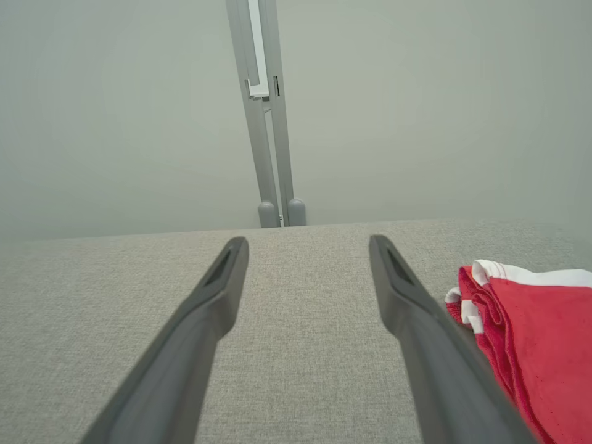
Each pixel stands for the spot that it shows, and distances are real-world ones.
point-to-point distance the spot at pixel (x=480, y=158)–the spot at pixel (x=583, y=55): 24.3 cm
point-to-point distance the spot at pixel (x=160, y=317)–the spot at pixel (x=248, y=89): 46.0 cm
point-to-point distance the spot at pixel (x=468, y=174)–the spot at pixel (x=420, y=124): 16.9 cm
camera-to-spot at pixel (x=420, y=124) distance: 60.8 cm
the spot at pixel (x=40, y=423) depth (from camera): 20.1 cm
camera-to-spot at pixel (x=583, y=55) distance: 51.9 cm
